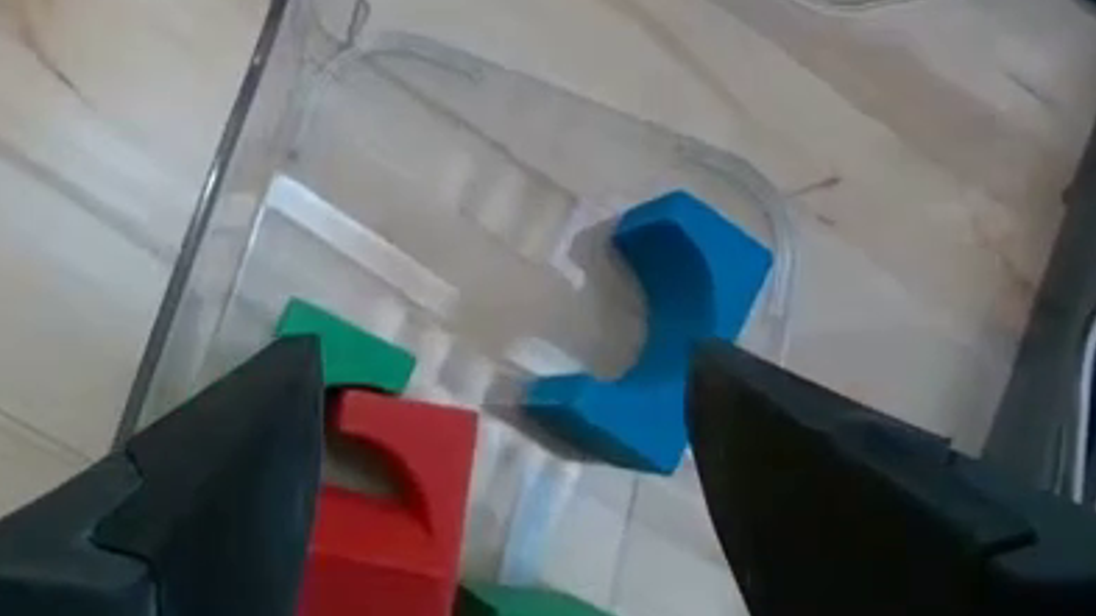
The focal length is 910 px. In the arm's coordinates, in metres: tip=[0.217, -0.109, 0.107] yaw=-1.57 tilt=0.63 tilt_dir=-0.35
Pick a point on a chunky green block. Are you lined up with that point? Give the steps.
Chunky green block: pixel (369, 363)
Spot straight below the gripper: (389, 395)
Error right in the picture ≈ -0.004 m
Error up in the picture ≈ 0.007 m
Picture right, in the arm's axes = (cos(yaw), sin(yaw)) = (cos(-1.57), sin(-1.57)) = (0.001, -1.000)
Picture up, in the arm's axes = (-sin(yaw), cos(yaw)) = (1.000, 0.001)
Move = error right * picture right + error up * picture up = -0.004 * (0.001, -1.000) + 0.007 * (1.000, 0.001) = (0.007, 0.004) m
Target = tip + move = (0.217, -0.109) + (0.007, 0.004) = (0.224, -0.105) m
Length of the move = sqrt(0.007^2 + 0.004^2) = 0.008 m
Lined up (within 0.02 m)? 0.008 < 0.02, so yes
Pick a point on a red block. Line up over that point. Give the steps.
Red block: pixel (380, 572)
Spot straight below the gripper: (389, 395)
Error right in the picture ≈ -0.003 m
Error up in the picture ≈ -0.033 m
Picture right, in the arm's axes = (cos(yaw), sin(yaw)) = (cos(-1.57), sin(-1.57)) = (0.001, -1.000)
Picture up, in the arm's axes = (-sin(yaw), cos(yaw)) = (1.000, 0.001)
Move = error right * picture right + error up * picture up = -0.003 * (0.001, -1.000) + (-0.033) * (1.000, 0.001) = (-0.033, 0.003) m
Target = tip + move = (0.217, -0.109) + (-0.033, 0.003) = (0.184, -0.106) m
Length of the move = sqrt((-0.033)^2 + 0.003^2) = 0.033 m
Lined up before the move (within 0.02 m)? 0.033 >= 0.02, so no
